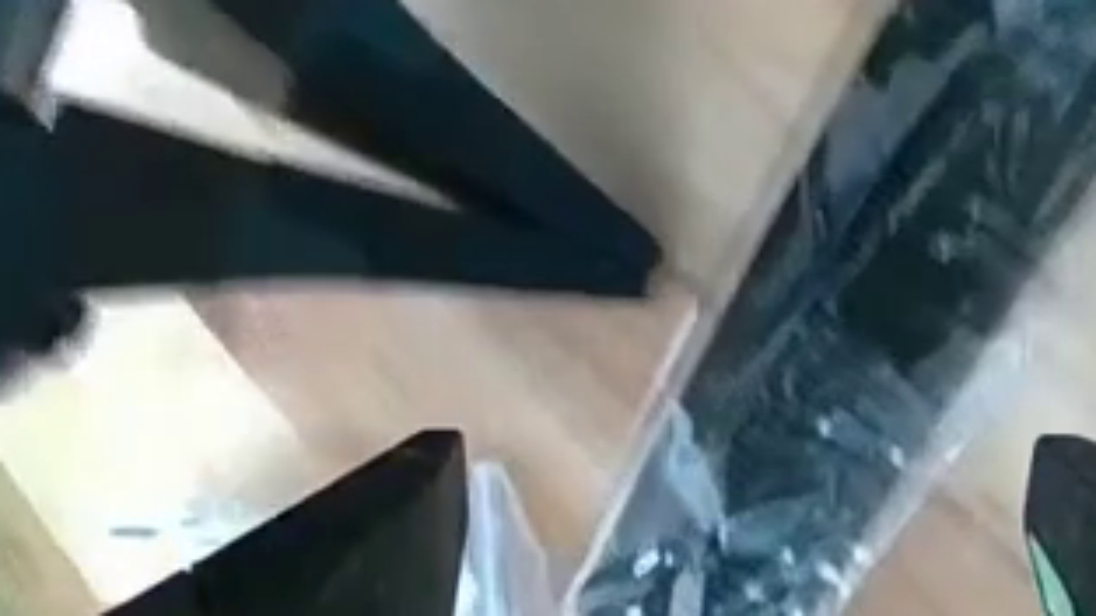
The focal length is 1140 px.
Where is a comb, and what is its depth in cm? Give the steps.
Pixel: (926, 250)
Edge pixels: (779, 210), (1000, 339)
Span in pixels = sqrt((1000 - 779)^2 + (339 - 210)^2) = 256 px
Real span ≈ 3.1 cm
Depth = focal length * real span / span in pixels = 1140 * 3.1 / 256 = 13.8 cm
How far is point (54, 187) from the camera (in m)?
0.128
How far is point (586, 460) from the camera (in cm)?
17.0
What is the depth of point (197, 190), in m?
0.135
